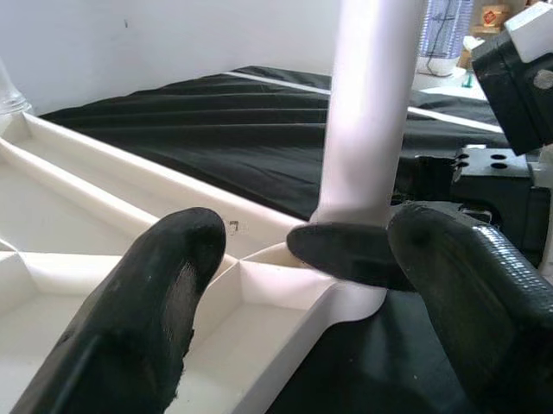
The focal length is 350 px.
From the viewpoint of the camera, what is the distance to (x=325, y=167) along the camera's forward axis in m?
0.179

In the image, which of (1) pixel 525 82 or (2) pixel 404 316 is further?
(2) pixel 404 316

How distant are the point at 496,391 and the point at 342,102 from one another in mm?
126

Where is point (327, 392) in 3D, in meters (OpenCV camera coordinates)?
(0.022, 0.090, 0.165)

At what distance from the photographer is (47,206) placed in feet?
0.857

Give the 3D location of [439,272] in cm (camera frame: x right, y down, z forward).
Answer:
(3.6, 1.5, 7.8)

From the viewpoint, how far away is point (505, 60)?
0.384 feet

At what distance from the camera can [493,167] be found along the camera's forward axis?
0.141 meters

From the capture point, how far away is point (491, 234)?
0.071 meters

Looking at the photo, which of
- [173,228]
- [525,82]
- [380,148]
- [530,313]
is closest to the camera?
[530,313]

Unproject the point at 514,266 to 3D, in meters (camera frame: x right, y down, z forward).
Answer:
(0.043, 0.011, 0.063)

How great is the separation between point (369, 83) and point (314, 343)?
0.132 metres

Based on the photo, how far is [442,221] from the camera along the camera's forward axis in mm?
79

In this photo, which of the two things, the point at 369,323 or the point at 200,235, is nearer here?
the point at 200,235

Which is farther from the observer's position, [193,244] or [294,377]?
[294,377]

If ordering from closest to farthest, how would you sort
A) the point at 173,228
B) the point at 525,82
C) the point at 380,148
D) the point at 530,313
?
1. the point at 530,313
2. the point at 173,228
3. the point at 525,82
4. the point at 380,148

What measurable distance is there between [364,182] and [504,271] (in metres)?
0.109

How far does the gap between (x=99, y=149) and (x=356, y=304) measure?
0.253 metres

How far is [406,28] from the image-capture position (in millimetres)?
138

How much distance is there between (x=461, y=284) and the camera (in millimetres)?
69

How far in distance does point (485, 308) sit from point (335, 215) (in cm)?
11.9

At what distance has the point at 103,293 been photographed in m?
0.061

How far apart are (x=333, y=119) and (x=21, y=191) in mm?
264
